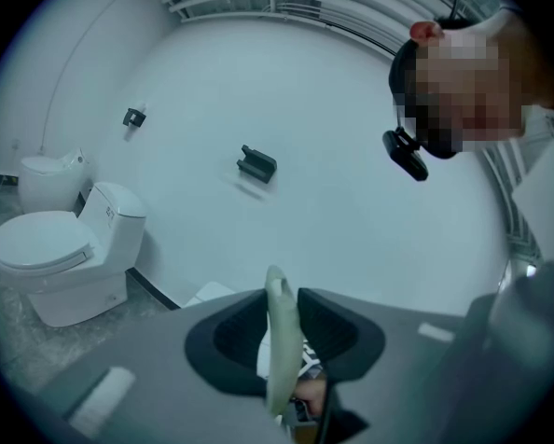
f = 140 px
Question: If I'm looking through this camera, how far away is the surface at <284, 249>? No need to be exact. Write numbers in words.
Answer: Twenty-six inches

Question: Report the depth value at the surface at <268, 100>. No need to be exact. Write numbers in words.
Answer: Twenty-five inches

Question: Would you say the surface at <323, 164> sits under 50 inches away from the camera?
Answer: Yep

Question: Under 40 inches from the camera, the surface at <256, 222>?
Answer: Yep

Question: At what distance from the camera does the surface at <237, 278> appear? No need to be exact. Write numbers in words.
Answer: Twenty-seven inches

Question: Distance of the surface at <256, 222> relative to the surface at <284, 249>? No need to be exact. Write numbers in words.
Answer: Seven inches

Question: depth of the surface at <393, 281>
No need to be exact. Write numbers in words.
Answer: Twenty-five inches

